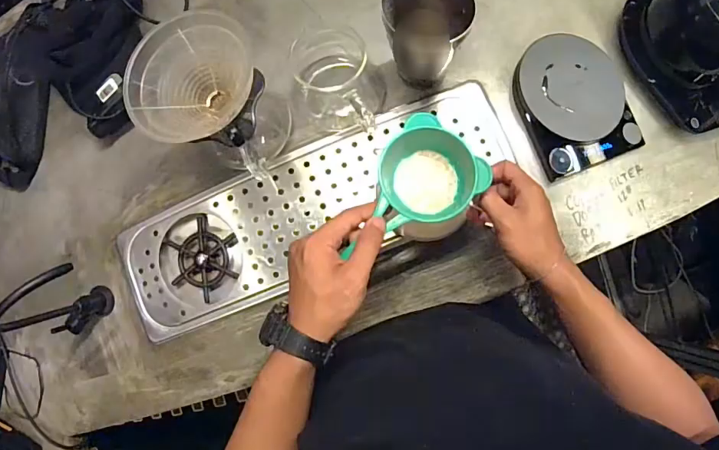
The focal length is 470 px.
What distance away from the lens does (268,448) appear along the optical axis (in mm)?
374

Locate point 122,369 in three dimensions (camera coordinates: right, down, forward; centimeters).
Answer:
(-33.3, 20.0, 58.1)

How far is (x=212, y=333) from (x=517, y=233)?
38.7 cm

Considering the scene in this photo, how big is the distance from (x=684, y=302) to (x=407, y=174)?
1330 mm

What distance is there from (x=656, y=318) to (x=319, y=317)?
4.679 feet

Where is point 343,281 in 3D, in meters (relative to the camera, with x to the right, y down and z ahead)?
(-0.013, 0.046, 0.381)

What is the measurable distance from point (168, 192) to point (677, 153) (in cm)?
69.5

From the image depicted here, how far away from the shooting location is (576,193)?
0.548 m

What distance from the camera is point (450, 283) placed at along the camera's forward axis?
0.555 metres

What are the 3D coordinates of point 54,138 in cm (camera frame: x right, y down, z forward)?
(-47.8, -14.0, 62.0)

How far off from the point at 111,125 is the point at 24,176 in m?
0.220

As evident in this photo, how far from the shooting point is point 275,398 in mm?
382

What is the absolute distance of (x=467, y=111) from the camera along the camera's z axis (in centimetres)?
57.0

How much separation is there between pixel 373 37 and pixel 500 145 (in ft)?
0.702

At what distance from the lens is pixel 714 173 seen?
0.533 metres

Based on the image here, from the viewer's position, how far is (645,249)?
1.284m

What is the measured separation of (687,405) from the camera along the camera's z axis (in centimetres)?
32.8

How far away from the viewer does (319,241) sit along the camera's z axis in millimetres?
392
